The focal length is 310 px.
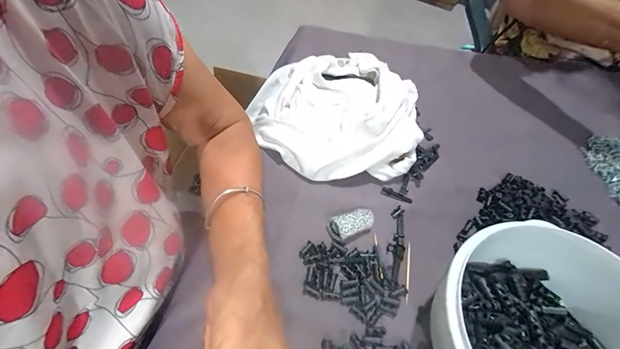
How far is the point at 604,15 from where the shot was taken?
363 millimetres

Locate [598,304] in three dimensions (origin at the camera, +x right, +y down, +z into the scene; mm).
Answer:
(239, 108, 255)

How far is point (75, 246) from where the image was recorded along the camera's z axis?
21.1 cm

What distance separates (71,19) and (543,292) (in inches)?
16.43

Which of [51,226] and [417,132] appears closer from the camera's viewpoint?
[51,226]

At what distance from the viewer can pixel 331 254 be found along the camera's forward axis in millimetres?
302

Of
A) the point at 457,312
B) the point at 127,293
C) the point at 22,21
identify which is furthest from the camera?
the point at 127,293

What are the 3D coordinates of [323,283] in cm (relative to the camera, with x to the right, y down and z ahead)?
(1.3, 10.1, 28.5)

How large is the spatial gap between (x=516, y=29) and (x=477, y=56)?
0.378ft

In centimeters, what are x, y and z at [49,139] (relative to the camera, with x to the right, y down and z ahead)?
(-15.3, -2.1, 18.0)

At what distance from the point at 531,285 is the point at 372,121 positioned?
0.217 meters

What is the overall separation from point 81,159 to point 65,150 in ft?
0.044

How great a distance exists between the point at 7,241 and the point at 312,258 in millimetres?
217

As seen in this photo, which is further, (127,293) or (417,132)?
(417,132)

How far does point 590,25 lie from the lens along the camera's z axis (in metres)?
0.387

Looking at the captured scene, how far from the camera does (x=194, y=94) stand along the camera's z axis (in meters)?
0.290

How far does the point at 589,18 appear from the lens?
37.9cm

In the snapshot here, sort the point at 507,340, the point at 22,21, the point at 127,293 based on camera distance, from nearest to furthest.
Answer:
the point at 22,21 < the point at 507,340 < the point at 127,293

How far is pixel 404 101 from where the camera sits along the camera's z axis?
1.253ft

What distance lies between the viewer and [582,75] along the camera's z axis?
0.507 metres

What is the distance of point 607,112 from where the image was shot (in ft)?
1.531

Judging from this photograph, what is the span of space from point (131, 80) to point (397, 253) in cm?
27.7
